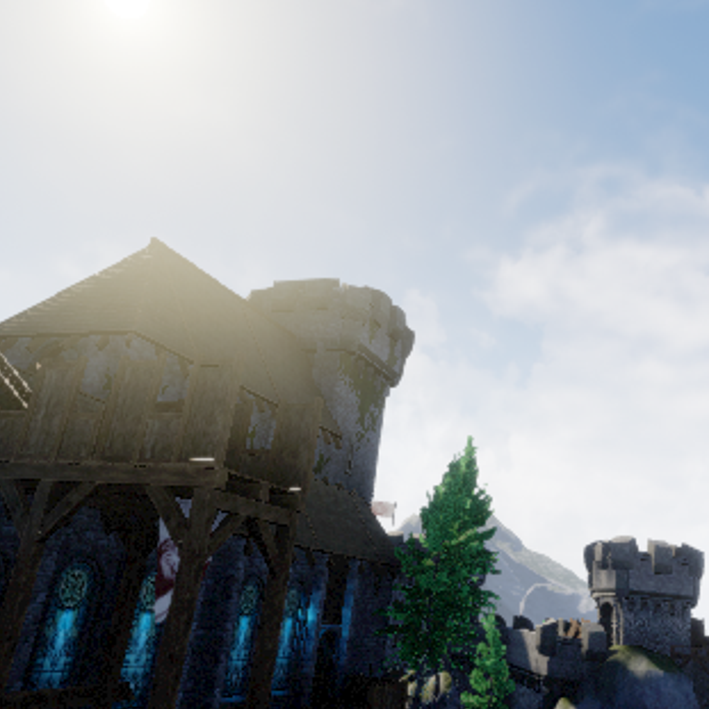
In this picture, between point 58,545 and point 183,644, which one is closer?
point 183,644

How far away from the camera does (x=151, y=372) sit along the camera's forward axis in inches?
617

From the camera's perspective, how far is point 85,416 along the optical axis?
15.9m

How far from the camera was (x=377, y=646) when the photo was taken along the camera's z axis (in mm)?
36238

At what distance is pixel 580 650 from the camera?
4779 cm

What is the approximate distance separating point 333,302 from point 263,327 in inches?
199

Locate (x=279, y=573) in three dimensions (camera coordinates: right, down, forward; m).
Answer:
(-1.47, 4.63, 16.14)

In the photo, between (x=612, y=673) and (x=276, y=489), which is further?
(x=612, y=673)

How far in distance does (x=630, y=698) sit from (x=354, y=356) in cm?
2748

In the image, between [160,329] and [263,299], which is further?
[263,299]

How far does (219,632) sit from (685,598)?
120 ft

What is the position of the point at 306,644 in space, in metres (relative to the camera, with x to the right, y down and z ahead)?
(-1.67, 11.53, 30.29)

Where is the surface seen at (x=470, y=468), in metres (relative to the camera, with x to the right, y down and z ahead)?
(7.02, 6.62, 42.35)

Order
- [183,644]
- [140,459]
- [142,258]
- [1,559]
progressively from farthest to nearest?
[142,258]
[1,559]
[140,459]
[183,644]

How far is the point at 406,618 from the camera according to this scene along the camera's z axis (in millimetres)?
32573

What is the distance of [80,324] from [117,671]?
13591mm

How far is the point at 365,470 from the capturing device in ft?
139

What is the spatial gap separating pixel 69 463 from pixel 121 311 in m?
12.4

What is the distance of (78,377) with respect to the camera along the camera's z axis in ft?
53.8

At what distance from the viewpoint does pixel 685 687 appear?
43.9 metres

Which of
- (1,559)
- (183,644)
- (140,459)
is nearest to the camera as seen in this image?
(183,644)

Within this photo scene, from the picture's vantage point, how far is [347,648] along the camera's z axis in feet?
107

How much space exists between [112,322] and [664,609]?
4130 cm
